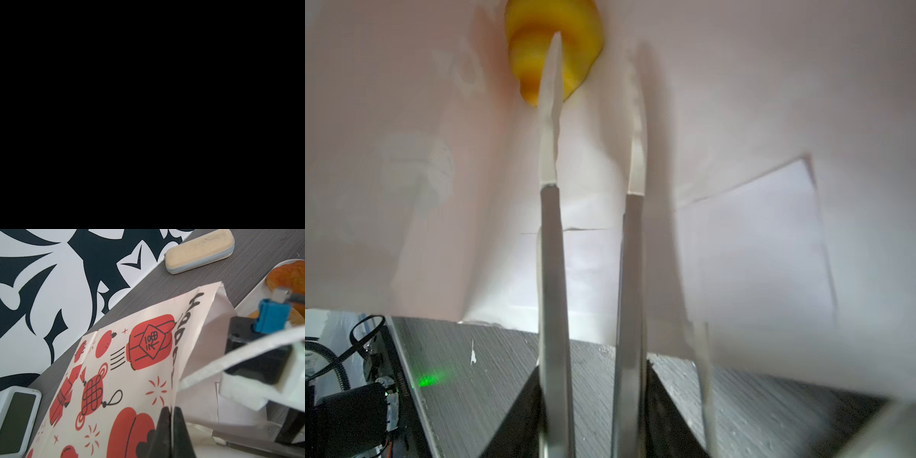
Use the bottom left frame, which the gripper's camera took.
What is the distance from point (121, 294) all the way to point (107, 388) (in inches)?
14.91

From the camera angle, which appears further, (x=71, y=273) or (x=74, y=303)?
(x=74, y=303)

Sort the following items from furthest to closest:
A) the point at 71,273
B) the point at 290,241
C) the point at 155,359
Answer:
the point at 71,273 > the point at 290,241 > the point at 155,359

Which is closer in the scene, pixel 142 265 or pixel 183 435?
pixel 183 435

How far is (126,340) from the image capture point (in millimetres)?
191

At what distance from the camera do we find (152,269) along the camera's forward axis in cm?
49.6

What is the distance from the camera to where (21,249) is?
33.3cm

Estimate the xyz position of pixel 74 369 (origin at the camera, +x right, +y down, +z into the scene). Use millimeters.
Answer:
(-123, 38, 260)

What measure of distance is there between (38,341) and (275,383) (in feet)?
1.776

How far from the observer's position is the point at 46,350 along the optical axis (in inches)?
19.05

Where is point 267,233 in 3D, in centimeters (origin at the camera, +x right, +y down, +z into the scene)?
(28.6, -25.8, 32.0)

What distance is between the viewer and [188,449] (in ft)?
0.215

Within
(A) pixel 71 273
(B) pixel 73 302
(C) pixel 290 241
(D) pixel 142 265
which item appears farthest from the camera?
(D) pixel 142 265

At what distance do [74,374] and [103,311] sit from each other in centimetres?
28.7

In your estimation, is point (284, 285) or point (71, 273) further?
point (71, 273)

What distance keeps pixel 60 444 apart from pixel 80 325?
0.350 metres

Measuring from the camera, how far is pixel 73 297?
17.08 inches

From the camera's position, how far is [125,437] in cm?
13.2

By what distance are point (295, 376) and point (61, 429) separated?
0.257 metres

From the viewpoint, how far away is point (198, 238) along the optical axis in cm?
35.2

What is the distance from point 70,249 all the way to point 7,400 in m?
0.344

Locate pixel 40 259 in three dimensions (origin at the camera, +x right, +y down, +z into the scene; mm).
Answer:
(-252, -178, 356)

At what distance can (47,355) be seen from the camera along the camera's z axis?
0.493m
